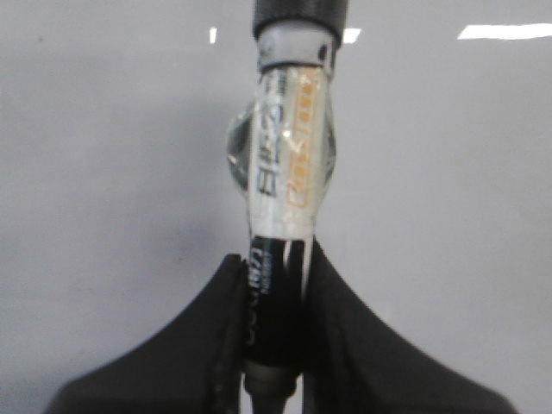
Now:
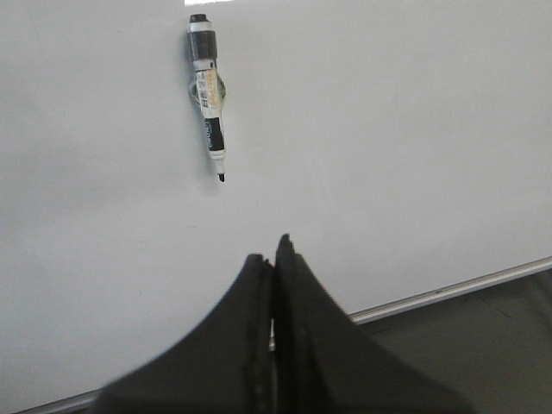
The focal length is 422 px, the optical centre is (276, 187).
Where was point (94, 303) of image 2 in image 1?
out of view
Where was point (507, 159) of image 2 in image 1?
out of view
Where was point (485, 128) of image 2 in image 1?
out of view
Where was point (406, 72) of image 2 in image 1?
out of view
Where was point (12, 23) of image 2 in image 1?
out of view
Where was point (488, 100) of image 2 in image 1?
out of view
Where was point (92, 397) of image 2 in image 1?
out of view
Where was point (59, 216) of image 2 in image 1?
out of view
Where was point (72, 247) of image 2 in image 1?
out of view
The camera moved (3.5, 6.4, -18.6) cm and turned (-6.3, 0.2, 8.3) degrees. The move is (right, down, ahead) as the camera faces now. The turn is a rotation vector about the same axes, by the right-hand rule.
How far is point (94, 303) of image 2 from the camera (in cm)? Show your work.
Match in image 1: out of view, so can't triangulate
Estimated depth ~ 42.0 cm
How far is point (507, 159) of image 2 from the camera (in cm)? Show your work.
Match in image 1: out of view, so can't triangulate
Estimated depth ~ 46.9 cm
